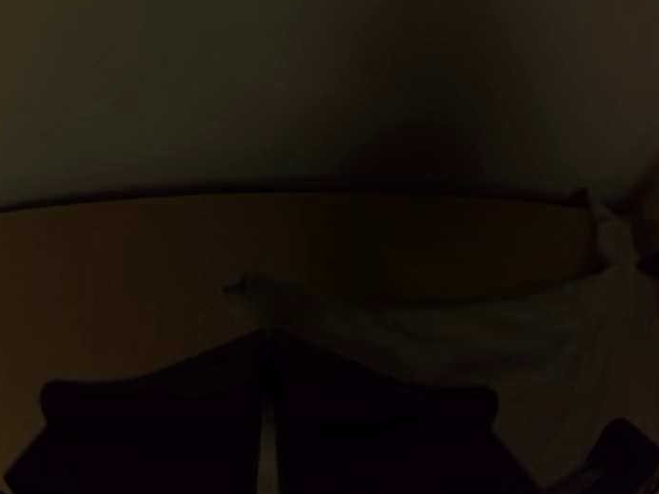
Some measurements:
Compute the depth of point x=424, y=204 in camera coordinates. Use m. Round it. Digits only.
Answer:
0.26
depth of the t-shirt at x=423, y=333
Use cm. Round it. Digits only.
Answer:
19
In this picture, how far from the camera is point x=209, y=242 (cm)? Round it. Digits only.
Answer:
20
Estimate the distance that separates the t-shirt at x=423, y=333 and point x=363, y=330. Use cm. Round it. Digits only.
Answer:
4
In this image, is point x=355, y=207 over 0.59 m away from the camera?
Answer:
no
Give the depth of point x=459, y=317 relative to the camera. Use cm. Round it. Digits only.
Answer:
21
